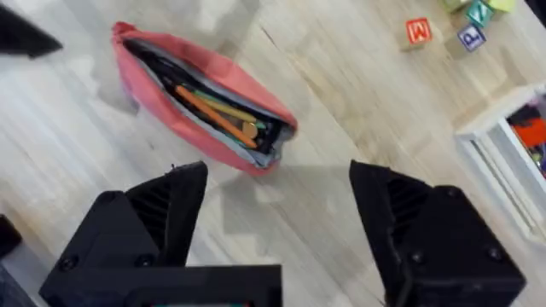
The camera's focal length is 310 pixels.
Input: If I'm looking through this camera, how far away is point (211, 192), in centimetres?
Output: 40.9 centimetres
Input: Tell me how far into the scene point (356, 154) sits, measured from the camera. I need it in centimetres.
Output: 41.9 centimetres
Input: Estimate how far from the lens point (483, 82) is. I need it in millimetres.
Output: 430 millimetres
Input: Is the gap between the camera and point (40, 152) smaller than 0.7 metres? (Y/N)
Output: Y
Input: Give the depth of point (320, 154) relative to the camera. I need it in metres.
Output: 0.417 metres
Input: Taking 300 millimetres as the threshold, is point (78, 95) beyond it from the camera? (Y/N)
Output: Y
